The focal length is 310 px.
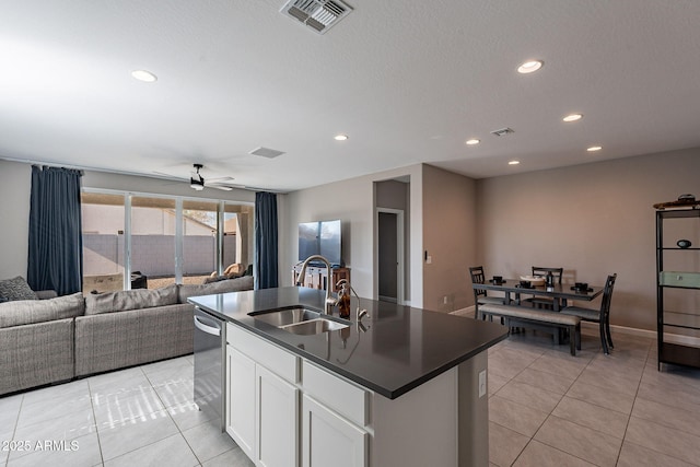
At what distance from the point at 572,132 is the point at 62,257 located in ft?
24.5

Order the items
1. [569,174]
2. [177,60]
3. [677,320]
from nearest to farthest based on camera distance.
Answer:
[177,60] → [677,320] → [569,174]

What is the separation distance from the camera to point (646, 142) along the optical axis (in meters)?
3.90

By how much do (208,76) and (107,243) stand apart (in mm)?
4985

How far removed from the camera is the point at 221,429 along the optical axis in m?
2.17

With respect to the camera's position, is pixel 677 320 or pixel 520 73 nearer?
pixel 520 73

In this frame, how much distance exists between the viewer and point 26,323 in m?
2.85

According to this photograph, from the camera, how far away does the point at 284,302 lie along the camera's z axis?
8.19 feet

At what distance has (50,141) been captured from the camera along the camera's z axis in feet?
12.7

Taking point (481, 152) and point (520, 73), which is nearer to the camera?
point (520, 73)

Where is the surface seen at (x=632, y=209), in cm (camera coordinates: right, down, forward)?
(412, -35, 457)

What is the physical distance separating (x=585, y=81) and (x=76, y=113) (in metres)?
4.42

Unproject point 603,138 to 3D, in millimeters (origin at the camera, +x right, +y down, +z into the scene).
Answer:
(3008, -1130, 3727)

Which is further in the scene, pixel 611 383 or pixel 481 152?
pixel 481 152

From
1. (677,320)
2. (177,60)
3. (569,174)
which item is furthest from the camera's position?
(569,174)

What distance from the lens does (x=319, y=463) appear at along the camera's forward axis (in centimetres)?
135

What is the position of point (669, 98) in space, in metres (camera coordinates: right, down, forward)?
(2.75, -1.16, 2.69)

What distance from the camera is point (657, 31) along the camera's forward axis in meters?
1.82

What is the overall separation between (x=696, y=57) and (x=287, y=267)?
7.47 meters

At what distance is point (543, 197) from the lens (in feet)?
17.7

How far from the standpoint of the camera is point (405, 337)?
161cm

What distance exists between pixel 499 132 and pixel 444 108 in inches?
40.8

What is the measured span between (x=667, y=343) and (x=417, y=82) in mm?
4187
